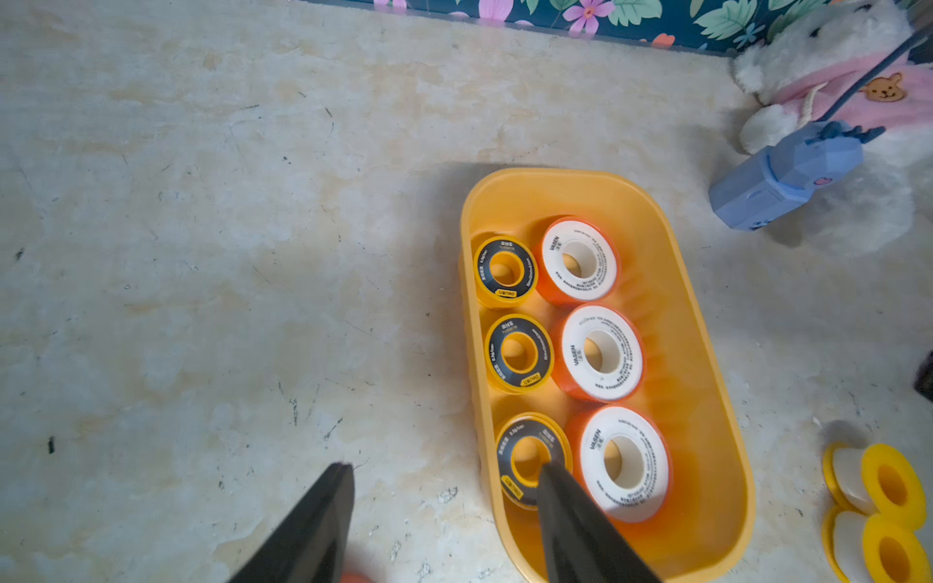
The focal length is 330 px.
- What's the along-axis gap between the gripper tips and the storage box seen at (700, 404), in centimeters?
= 9.7
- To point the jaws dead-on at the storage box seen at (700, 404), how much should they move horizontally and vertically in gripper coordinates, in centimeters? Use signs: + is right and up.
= (+16.3, -7.1)
